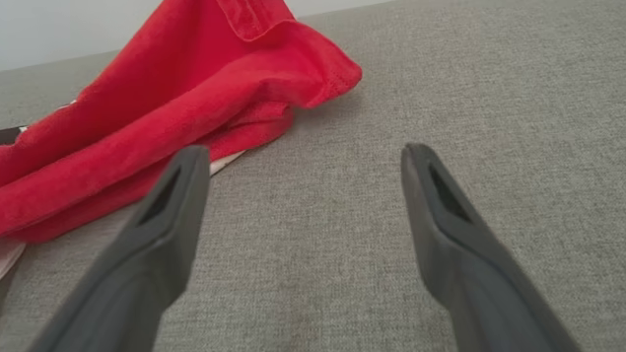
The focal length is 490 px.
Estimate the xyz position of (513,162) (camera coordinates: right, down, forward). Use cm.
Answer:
(8.1, -0.6, 19.4)

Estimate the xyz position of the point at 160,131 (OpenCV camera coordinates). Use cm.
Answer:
(-6.6, -1.9, 20.8)

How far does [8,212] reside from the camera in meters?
0.19

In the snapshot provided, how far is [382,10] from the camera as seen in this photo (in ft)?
1.12

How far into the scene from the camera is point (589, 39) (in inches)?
9.78

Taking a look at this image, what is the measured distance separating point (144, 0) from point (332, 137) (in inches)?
15.32

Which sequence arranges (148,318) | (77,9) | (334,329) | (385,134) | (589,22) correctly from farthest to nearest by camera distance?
(77,9)
(589,22)
(385,134)
(334,329)
(148,318)

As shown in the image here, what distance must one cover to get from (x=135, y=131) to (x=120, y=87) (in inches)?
1.30

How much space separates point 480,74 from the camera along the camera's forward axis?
9.54 inches

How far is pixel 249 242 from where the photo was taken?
0.20 meters

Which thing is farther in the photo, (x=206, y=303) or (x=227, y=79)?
(x=227, y=79)

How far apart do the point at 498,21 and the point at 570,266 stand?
0.18m

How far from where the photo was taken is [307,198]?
0.20m

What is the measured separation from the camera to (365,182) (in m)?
0.20

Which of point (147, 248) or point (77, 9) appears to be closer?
point (147, 248)

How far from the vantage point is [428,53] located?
26.9cm

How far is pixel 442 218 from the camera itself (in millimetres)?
87

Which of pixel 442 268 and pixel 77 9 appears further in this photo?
pixel 77 9

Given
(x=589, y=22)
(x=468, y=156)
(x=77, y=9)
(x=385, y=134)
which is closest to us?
(x=468, y=156)

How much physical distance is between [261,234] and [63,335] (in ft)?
0.43

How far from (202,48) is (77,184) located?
0.303ft

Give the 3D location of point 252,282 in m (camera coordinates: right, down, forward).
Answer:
(-0.022, 0.038, 0.182)
